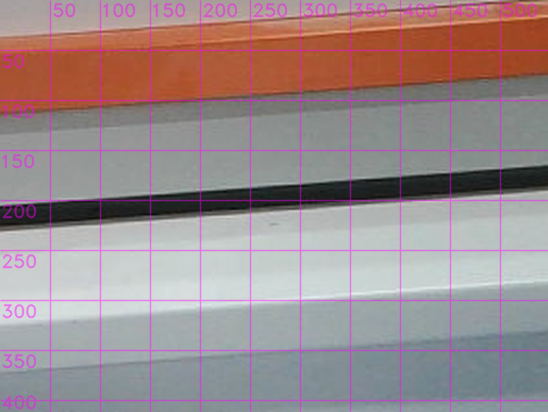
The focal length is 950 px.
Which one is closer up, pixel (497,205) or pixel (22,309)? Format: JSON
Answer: {"result": "pixel (22,309)"}
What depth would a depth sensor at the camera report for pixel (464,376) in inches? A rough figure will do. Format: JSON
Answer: {"result_in": 14}
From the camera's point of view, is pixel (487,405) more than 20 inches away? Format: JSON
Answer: {"result": false}
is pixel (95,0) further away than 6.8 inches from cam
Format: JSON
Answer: {"result": true}
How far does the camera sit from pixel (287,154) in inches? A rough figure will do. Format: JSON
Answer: {"result_in": 14}
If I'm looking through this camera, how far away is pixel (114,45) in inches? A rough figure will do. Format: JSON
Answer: {"result_in": 12}
